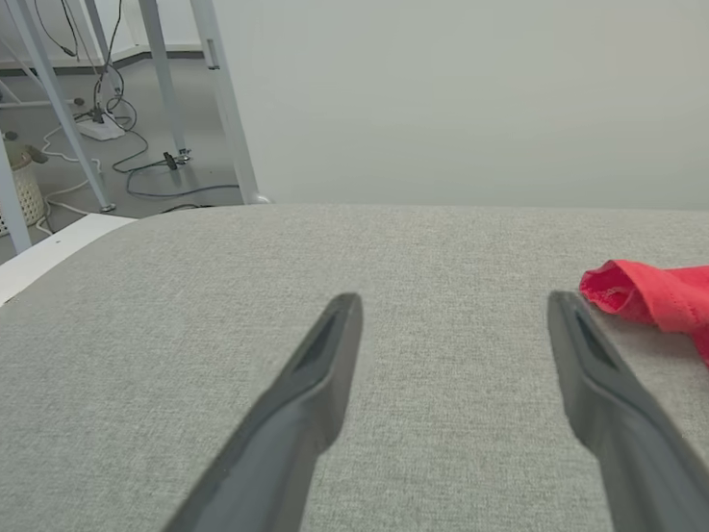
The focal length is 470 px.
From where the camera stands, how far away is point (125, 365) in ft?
0.92

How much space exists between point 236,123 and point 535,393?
0.59 m

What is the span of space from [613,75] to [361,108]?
1.015ft

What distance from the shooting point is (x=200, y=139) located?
5.806 ft

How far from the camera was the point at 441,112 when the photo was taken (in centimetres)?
58.8

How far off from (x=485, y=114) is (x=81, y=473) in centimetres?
53.1

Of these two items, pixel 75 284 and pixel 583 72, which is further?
pixel 583 72

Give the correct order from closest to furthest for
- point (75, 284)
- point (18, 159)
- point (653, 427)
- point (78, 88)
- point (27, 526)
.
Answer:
point (653, 427) < point (27, 526) < point (75, 284) < point (18, 159) < point (78, 88)

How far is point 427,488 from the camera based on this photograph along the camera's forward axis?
18.8 cm

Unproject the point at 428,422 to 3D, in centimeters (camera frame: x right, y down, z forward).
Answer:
(3.4, 7.3, 21.3)

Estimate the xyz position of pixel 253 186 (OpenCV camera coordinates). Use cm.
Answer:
(-14.7, -11.9, 73.6)

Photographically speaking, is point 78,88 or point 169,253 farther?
point 78,88

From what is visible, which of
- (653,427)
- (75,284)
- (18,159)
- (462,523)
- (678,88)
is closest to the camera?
(653,427)

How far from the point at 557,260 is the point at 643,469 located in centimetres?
26.9

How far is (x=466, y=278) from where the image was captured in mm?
301

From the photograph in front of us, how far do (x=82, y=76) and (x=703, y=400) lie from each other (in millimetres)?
2875

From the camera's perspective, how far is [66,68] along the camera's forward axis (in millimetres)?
2443

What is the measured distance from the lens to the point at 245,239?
38.9cm

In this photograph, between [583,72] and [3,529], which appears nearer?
[3,529]

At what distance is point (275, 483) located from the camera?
66 mm

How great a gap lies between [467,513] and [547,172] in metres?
0.51

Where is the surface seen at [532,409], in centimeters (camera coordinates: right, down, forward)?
(8.3, 6.8, 20.9)

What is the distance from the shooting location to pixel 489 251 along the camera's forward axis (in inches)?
12.83
